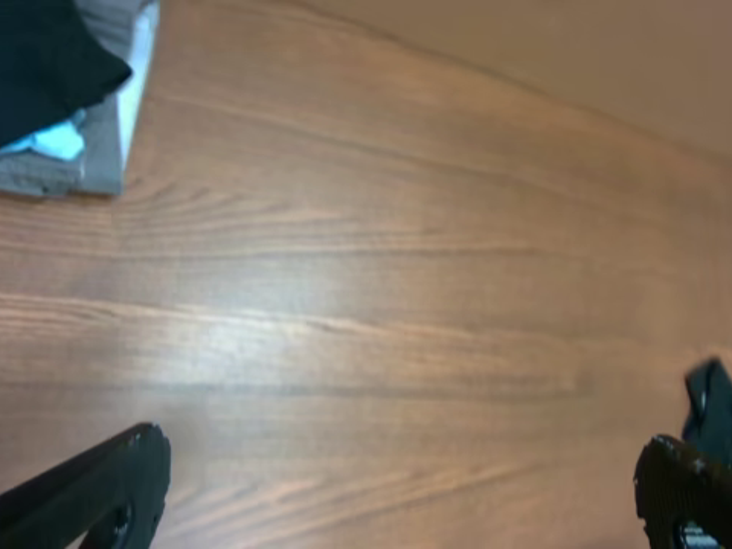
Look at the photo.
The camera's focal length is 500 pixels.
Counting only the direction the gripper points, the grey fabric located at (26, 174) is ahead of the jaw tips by 303 millimeters.
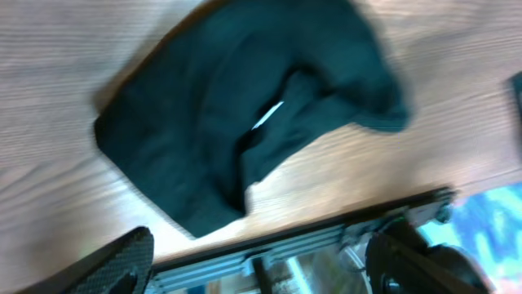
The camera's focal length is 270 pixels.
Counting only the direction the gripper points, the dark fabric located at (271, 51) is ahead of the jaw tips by 176 millimeters.
